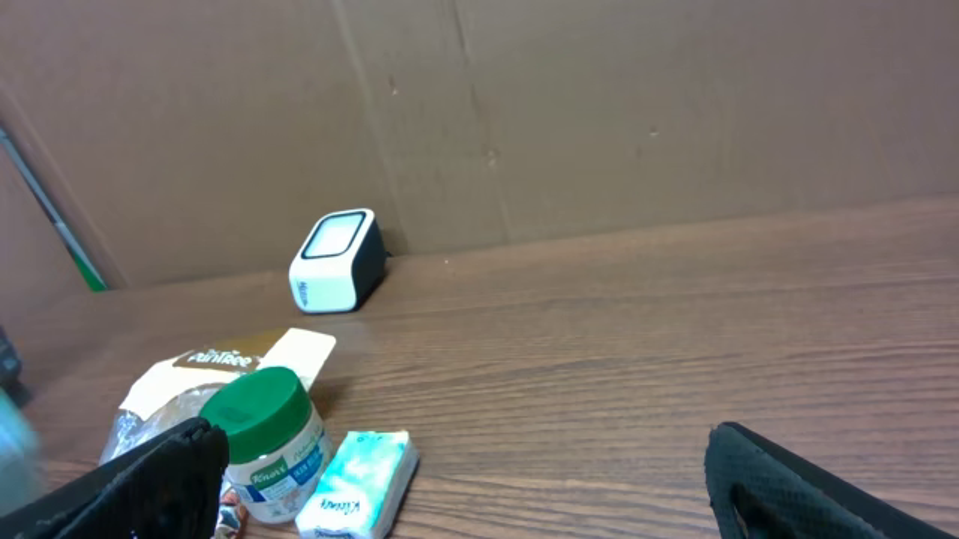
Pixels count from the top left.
The left/right gap between the gripper fingers and the green lid measures 5.3 inches to the left.
The forward distance from the fingertips along the gripper's pointing direction to the teal wipes pack at <351, 508> is 5.1 inches.
In the gripper's forward direction, the gap from the tips to the green lid measures 6.6 inches.
Centering the tool tip on the teal wipes pack at <351, 508> calls for a sideways translation of 2.9 inches to the left.
